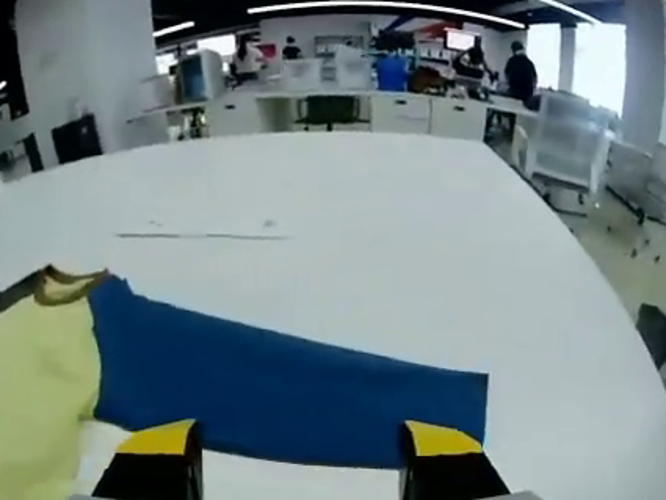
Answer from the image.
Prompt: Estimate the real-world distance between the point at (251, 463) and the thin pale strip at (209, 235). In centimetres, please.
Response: 32 cm.

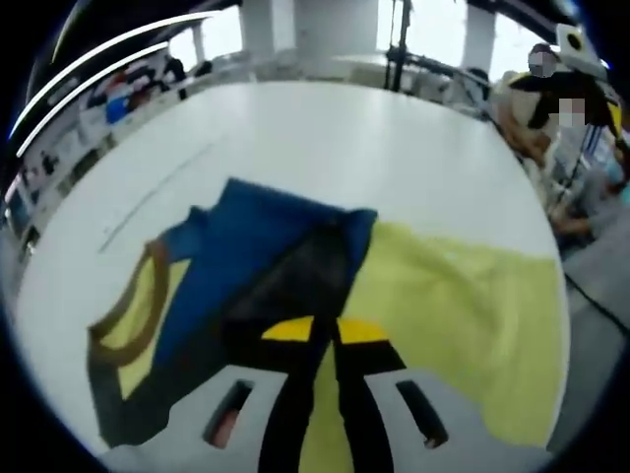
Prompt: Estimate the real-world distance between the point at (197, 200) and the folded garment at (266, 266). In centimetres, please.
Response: 13 cm.

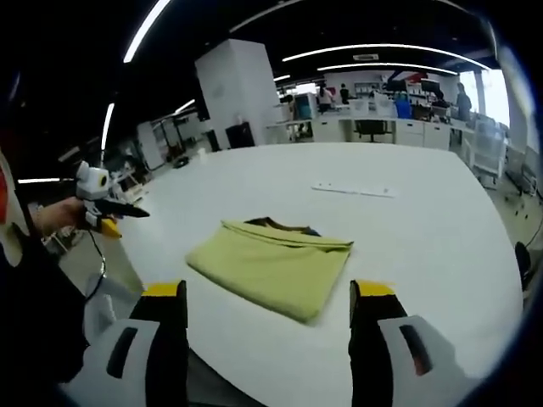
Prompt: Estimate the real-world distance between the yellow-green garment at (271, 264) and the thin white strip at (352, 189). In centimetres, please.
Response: 36 cm.

